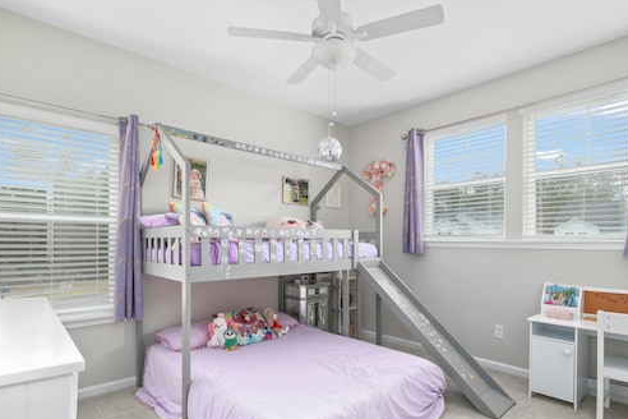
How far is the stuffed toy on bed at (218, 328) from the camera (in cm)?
292.0
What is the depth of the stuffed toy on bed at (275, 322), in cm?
335.2
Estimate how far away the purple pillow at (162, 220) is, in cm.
269.2
